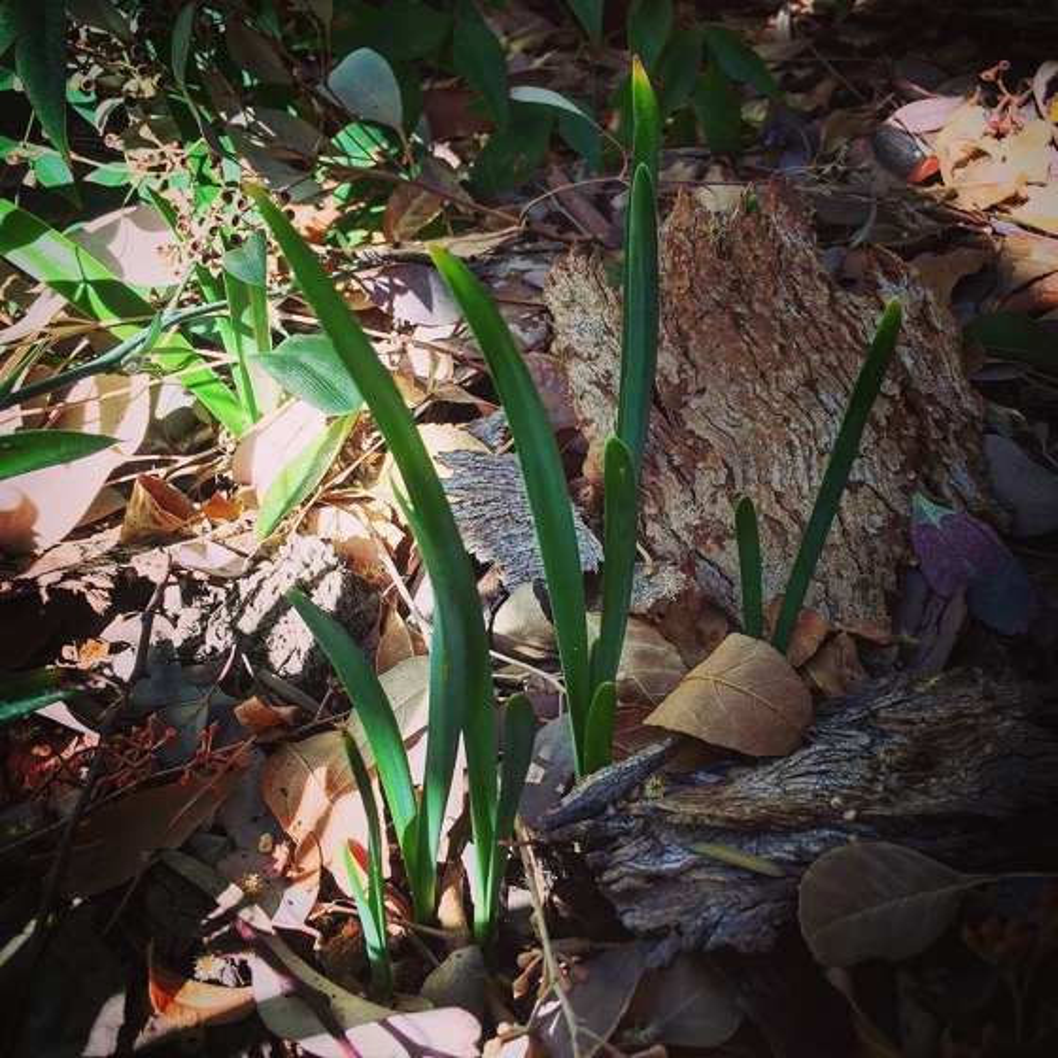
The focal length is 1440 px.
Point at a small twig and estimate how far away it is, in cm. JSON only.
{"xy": [99, 760], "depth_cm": 40.3}
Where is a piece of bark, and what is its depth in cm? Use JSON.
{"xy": [779, 399], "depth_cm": 49.0}
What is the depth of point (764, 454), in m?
0.480
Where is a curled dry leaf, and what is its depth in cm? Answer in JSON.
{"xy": [140, 832], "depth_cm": 41.6}
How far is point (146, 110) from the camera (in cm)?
56.4
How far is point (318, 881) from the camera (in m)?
0.408
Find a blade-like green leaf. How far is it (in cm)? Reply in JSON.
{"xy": [431, 533], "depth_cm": 33.0}
